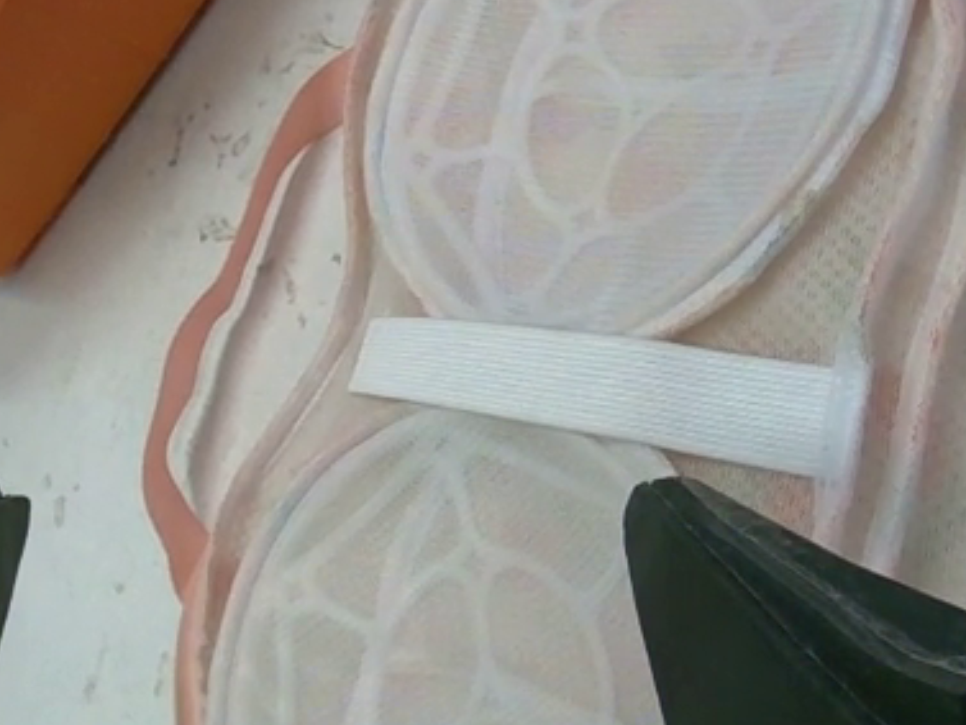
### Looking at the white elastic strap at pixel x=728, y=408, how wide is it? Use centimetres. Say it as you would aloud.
two centimetres

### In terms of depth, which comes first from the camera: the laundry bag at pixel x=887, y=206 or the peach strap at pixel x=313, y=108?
the laundry bag

